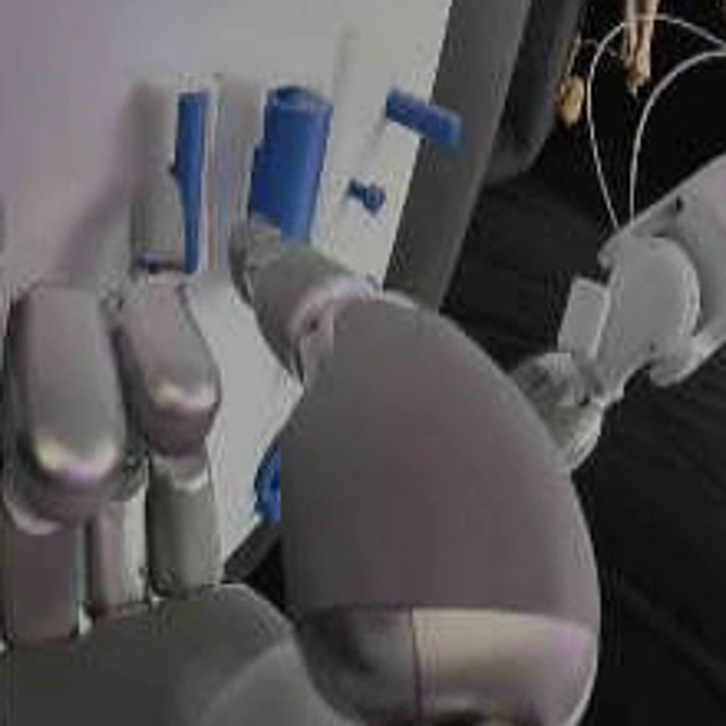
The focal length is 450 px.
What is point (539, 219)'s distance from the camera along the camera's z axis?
8.168 feet

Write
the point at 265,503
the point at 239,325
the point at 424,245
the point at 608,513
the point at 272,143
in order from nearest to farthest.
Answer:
the point at 272,143, the point at 239,325, the point at 265,503, the point at 424,245, the point at 608,513

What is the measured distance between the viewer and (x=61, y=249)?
4.15 inches

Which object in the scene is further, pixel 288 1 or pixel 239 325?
pixel 239 325

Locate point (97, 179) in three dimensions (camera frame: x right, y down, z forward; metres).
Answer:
(-0.074, -0.043, 0.108)

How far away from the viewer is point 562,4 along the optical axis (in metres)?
1.160

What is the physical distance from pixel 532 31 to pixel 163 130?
1.442 m

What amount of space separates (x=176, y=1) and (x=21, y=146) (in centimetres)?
5.8

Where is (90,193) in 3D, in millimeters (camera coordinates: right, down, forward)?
(-76, -40, 108)

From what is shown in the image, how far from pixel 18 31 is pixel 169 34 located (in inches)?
1.92

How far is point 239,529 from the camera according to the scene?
355mm

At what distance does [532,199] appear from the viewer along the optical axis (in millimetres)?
2661

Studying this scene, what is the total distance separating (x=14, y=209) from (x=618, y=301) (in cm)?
40.3

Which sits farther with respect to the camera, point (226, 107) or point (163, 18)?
point (226, 107)

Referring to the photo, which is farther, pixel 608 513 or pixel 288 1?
pixel 608 513

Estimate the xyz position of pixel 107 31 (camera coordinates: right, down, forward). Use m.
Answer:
(-0.062, -0.071, 0.090)

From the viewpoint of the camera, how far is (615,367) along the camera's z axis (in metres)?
0.359

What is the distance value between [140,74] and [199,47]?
0.96 inches

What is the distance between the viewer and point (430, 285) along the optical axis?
68.2 centimetres

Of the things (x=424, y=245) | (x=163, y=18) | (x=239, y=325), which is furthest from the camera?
(x=424, y=245)

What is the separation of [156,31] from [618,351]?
37.6 cm

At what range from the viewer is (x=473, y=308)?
168.7cm

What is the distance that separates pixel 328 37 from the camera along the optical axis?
0.181 m
